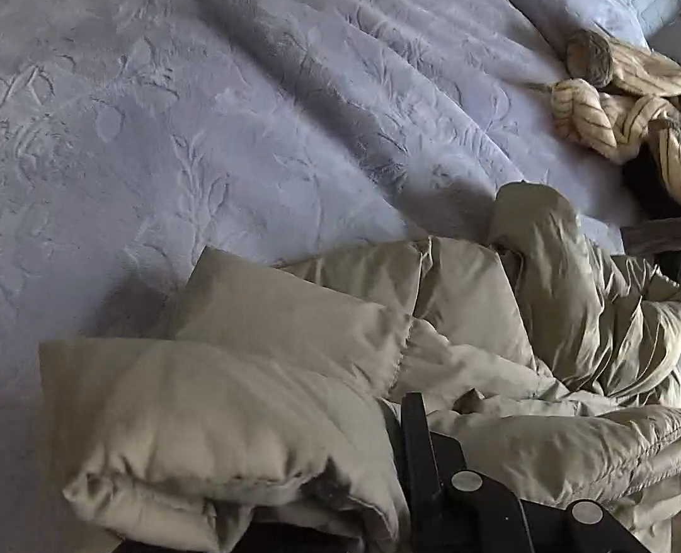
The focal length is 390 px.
Depth of the spot at pixel (554, 396) from the viewer? 0.189 m.
Tell me the distance from the viewpoint to the spot at pixel (507, 523). 0.057 m.
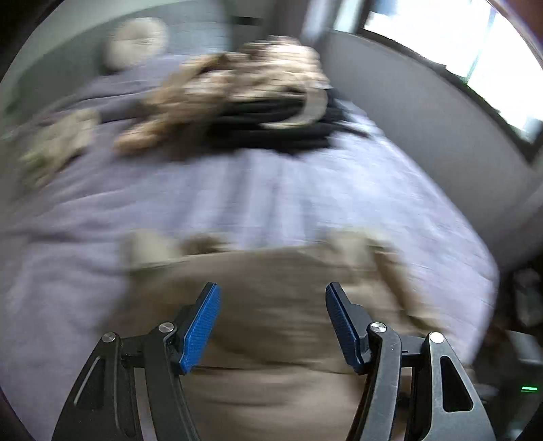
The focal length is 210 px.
Depth of the spot at pixel (265, 57) from the viewer? 0.527 m.
Tell me the distance from the viewpoint to the spot at pixel (372, 222). 0.485 m.
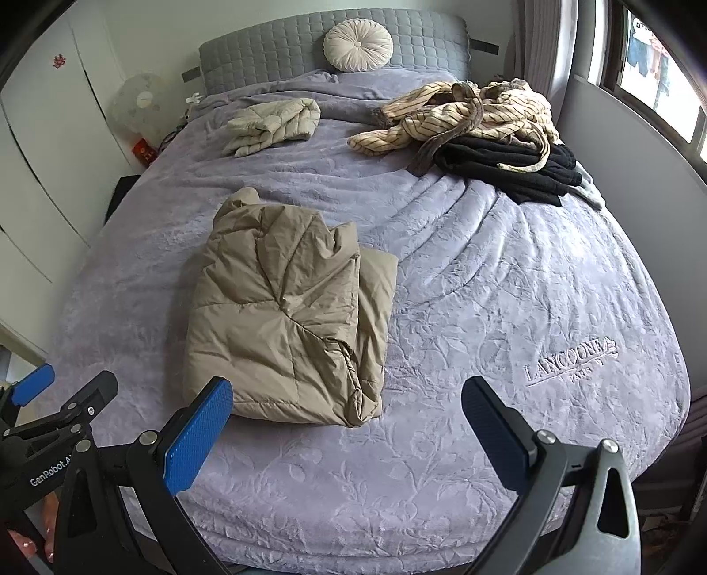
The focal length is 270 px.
Depth of the spot at pixel (179, 294) from the viewer? 0.488 m.
Tell me the distance from the viewpoint to the spot at pixel (352, 122). 0.863 m.
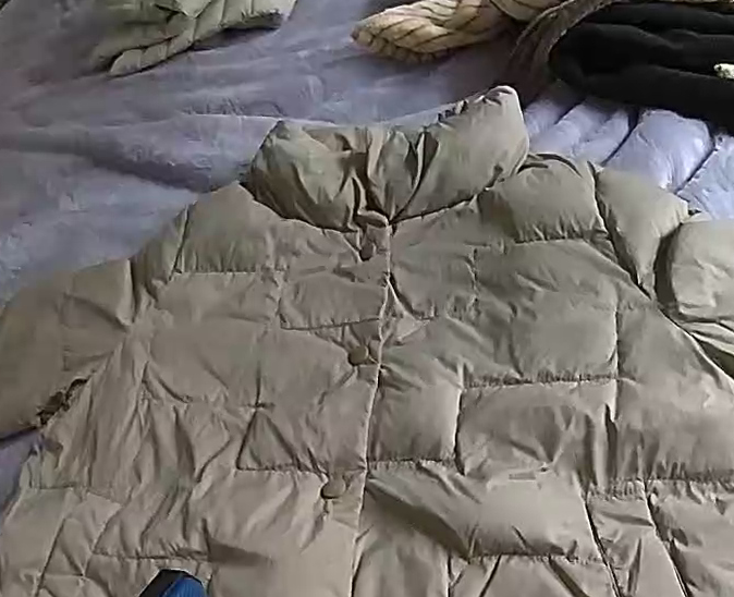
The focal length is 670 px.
Depth of the spot at pixel (450, 355) from the viewer? 0.460 m.
Tell me the distance from the viewpoint to the spot at pixel (45, 234). 0.716 m.
